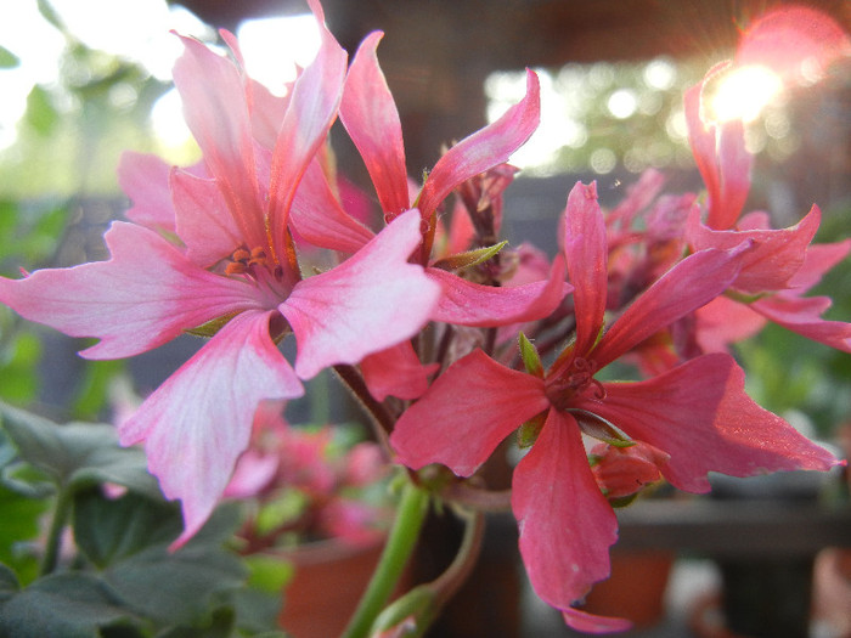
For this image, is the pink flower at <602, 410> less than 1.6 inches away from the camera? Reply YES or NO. NO
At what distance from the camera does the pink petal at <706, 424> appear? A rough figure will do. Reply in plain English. The distance from the camera to the pink petal at <706, 424> is 4 inches.
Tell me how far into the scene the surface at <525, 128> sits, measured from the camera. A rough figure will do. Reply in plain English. The camera sees the surface at <525, 128> at a depth of 4 inches.
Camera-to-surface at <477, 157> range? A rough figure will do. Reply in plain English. The distance from the camera to the surface at <477, 157> comes out to 4 inches.
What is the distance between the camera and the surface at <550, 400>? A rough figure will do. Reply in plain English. Relative to the camera, the surface at <550, 400> sits at a depth of 4 inches.
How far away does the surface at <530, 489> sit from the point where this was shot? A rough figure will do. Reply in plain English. Relative to the camera, the surface at <530, 489> sits at a depth of 4 inches.
